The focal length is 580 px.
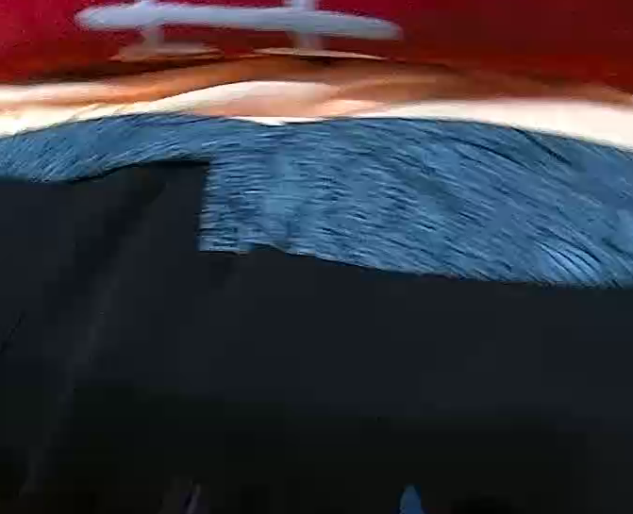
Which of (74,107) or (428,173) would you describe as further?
(74,107)

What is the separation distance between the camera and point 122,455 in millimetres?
187

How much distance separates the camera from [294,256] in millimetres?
202

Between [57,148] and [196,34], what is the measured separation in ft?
0.324

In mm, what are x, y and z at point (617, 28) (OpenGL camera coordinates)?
(108, 87, -180)

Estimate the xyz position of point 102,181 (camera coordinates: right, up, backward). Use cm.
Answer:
(-9.7, 3.7, -25.4)

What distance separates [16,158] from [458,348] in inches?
9.84

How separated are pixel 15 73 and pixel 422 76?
22.5cm

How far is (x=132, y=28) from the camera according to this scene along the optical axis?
0.242 metres

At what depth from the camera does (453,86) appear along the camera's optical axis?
23.6 cm

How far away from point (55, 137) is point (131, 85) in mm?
48

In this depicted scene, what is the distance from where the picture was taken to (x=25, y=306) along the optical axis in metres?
0.236

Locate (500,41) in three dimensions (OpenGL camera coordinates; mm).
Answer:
(70, 85, -206)

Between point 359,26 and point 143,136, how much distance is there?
10.9 cm

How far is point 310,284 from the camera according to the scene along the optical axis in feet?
0.641

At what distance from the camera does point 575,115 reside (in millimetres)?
217

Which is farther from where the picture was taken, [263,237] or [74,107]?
[74,107]

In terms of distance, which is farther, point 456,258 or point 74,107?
point 74,107

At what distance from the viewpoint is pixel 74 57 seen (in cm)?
27.3

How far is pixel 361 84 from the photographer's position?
25.1 centimetres
